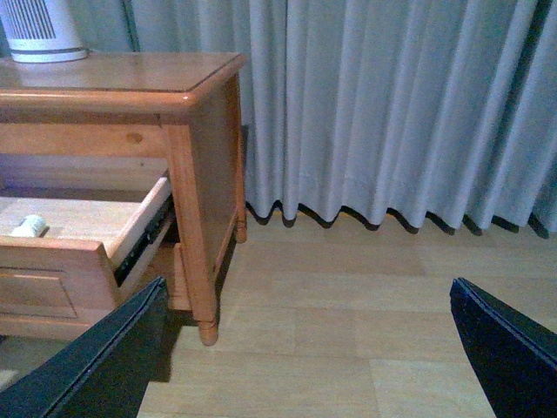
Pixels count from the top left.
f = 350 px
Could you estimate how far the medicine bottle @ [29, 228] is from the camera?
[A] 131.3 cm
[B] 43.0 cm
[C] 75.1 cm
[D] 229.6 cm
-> B
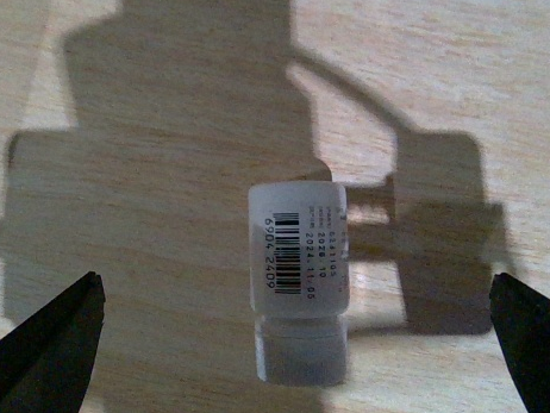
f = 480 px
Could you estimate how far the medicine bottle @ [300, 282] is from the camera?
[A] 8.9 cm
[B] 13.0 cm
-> B
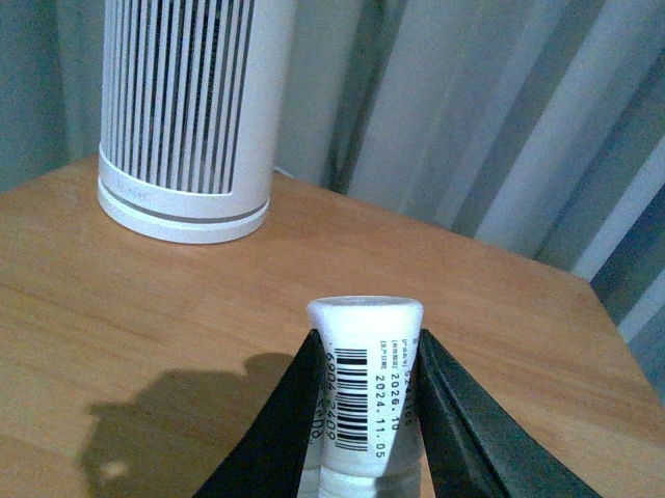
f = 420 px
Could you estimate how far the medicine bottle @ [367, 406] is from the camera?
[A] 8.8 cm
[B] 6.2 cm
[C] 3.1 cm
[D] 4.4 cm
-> A
